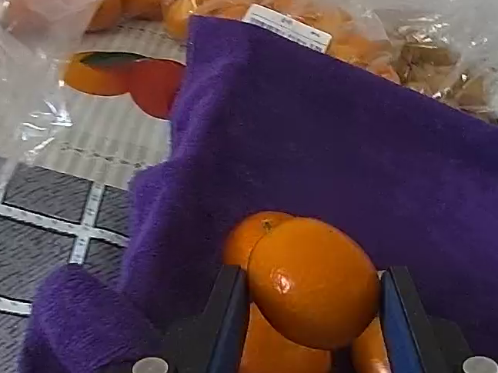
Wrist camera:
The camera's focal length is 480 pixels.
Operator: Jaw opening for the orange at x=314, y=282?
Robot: Approximately 1.3 in
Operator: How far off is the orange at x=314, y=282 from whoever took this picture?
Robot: Approximately 4.3 in
